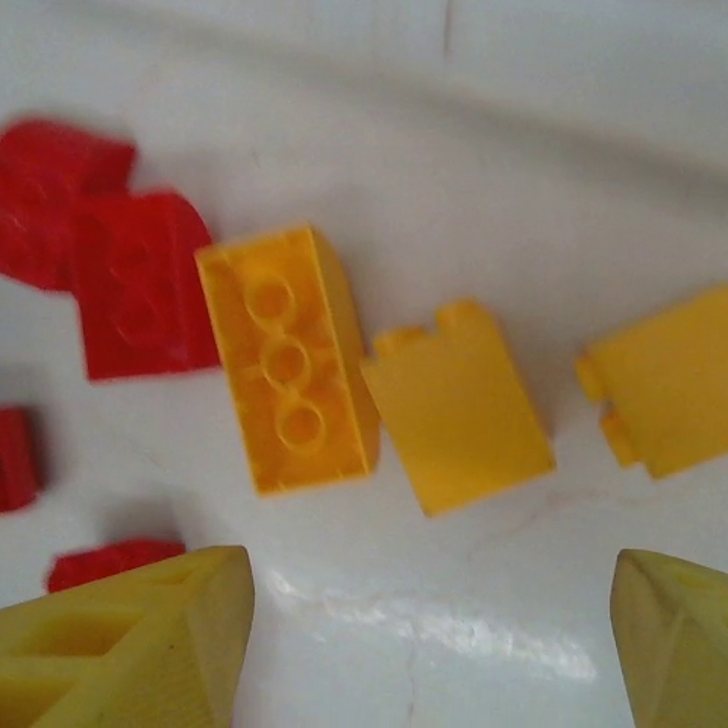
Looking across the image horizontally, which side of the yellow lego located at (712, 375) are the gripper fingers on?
left
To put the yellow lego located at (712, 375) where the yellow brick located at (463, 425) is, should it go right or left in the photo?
left
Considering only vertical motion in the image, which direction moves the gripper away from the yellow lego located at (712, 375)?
down
